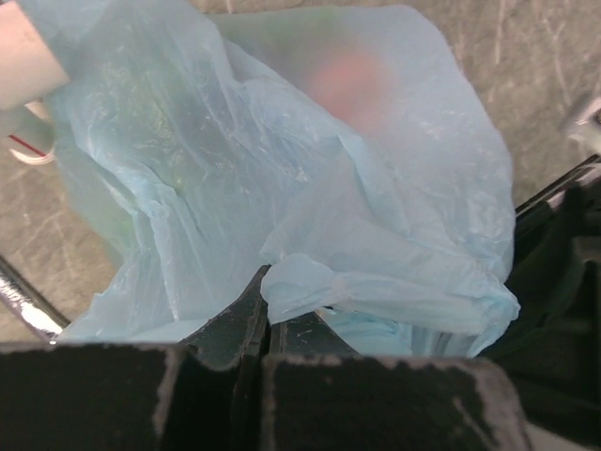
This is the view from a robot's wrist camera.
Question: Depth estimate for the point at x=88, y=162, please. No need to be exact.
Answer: The z-distance from the camera to the point at x=88, y=162 is 29 centimeters.

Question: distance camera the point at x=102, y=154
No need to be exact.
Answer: The distance between the lens and the point at x=102, y=154 is 28 centimeters.

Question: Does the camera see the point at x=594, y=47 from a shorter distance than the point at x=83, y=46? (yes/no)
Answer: No

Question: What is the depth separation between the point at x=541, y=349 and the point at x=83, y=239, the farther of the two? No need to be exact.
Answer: The distance from the camera to the point at x=83, y=239 minus the distance to the point at x=541, y=349 comes out to 11 centimeters.

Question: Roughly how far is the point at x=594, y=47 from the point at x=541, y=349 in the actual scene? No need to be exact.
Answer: Taking depth into account, the point at x=594, y=47 and the point at x=541, y=349 are 43 centimeters apart.

